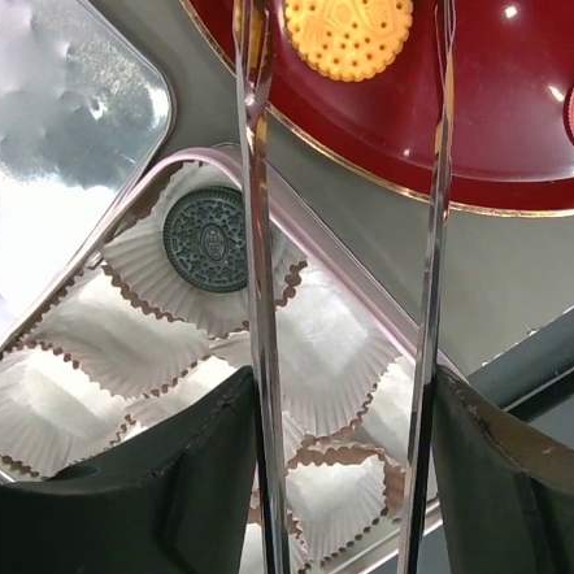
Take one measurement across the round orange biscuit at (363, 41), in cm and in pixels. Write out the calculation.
Physical size ≈ 4.3 cm
Endpoints: (290, 41), (404, 41)
Size in pixels = 404 - 290 = 114 px
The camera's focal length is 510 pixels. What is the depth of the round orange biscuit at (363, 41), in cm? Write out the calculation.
Distance = focal length * physical size / size in pixels = 510 * 4.3 / 114 = 19.2 cm
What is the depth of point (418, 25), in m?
0.196
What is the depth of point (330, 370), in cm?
22.8
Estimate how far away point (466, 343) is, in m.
0.248
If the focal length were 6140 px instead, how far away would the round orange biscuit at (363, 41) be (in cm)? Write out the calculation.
Distance = focal length * physical size / size in pixels = 6140 * 4.3 / 114 = 231.6 cm
